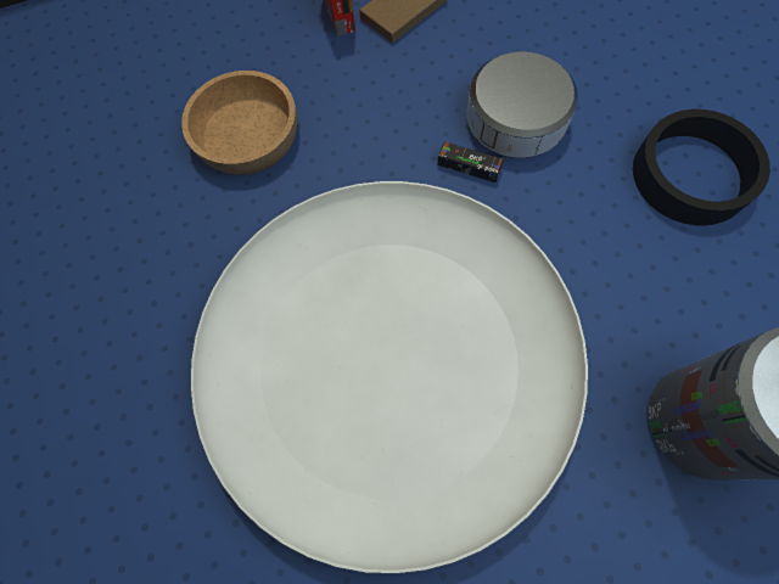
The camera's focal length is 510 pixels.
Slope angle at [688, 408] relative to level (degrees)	90
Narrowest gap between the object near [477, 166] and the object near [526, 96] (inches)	0.4
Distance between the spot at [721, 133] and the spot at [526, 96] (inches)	6.3
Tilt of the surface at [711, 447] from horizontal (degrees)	90
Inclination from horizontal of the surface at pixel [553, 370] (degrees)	31
